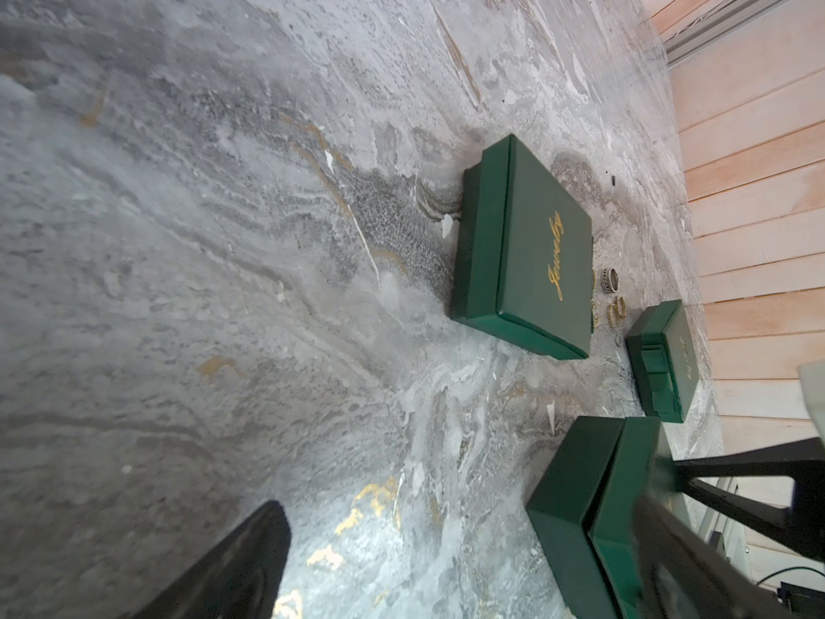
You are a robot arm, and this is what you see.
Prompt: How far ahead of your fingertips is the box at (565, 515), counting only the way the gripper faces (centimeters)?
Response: 5.4 cm along the approach axis.

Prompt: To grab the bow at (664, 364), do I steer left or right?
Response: My answer: right.

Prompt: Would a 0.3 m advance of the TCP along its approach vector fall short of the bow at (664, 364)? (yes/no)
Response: no

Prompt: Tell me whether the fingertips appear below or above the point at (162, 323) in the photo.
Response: In the photo, the fingertips are below the point at (162, 323).

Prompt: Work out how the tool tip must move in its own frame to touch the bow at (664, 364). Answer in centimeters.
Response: In the end effector's own frame, reaching the bow at (664, 364) takes a move of 17.8 cm to the right, 8.2 cm down and 18.6 cm forward.

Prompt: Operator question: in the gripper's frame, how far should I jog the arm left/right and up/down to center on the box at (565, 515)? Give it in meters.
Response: To center the box at (565, 515) on the tool axis, the gripper moves 0.055 m to the right and 0.078 m down.

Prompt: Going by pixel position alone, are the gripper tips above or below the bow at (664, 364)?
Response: In the photo, the gripper tips are below the bow at (664, 364).

